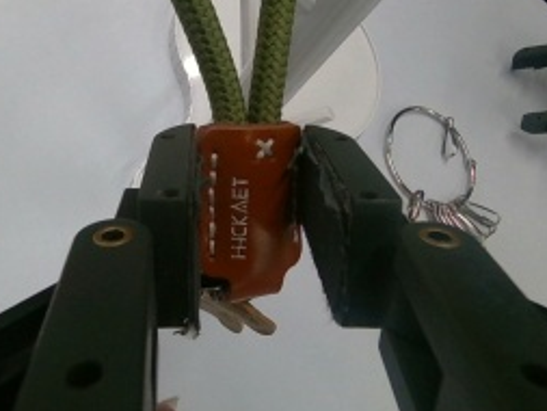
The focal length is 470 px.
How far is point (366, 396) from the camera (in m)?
0.29
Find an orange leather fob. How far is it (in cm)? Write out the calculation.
Location: (247, 154)
Edges: (248, 126), (248, 297)
Size in pixels = 297 - 126 = 171 px
Physical size ~ 3.7 cm
Distance from the camera = focal length * physical size / size in pixels = 470 * 3.7 / 171 = 10.2 cm
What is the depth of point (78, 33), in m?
0.31
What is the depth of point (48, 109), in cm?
28.7
